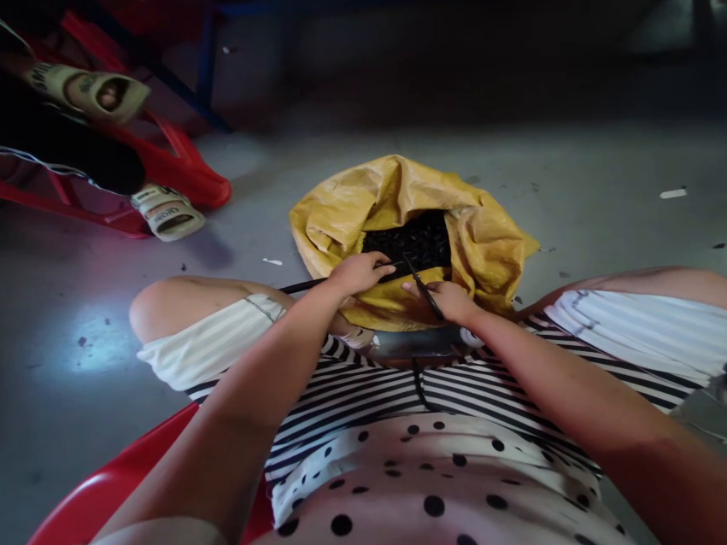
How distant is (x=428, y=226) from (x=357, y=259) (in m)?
0.305

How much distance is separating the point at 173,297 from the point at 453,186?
47.0 cm

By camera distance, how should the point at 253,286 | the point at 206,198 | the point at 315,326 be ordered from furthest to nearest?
the point at 206,198, the point at 253,286, the point at 315,326

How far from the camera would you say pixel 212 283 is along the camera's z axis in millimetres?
401

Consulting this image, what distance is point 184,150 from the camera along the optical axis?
833 mm

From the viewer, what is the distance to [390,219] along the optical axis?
2.069 ft

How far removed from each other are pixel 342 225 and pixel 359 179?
0.443 ft

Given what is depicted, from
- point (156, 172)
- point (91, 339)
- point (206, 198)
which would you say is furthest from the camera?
point (91, 339)

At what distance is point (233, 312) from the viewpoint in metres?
0.349

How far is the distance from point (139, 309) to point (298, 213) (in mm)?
441

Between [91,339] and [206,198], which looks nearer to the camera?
[206,198]

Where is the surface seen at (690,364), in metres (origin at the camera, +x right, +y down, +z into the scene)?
(0.340, 0.127, 0.251)

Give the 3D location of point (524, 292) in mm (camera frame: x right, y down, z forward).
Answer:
(494, 83, 789)

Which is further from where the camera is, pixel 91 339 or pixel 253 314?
pixel 91 339

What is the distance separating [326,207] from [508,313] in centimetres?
48.9

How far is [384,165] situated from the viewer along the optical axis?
525 millimetres

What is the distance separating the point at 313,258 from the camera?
24.50 inches

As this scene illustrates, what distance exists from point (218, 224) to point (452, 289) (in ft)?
2.931

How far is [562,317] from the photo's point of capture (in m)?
0.333

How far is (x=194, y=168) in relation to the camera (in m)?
0.821

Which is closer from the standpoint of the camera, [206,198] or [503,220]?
[503,220]

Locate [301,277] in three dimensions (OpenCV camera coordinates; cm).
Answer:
(-20.0, 2.2, 90.1)

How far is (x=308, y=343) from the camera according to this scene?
0.320 meters
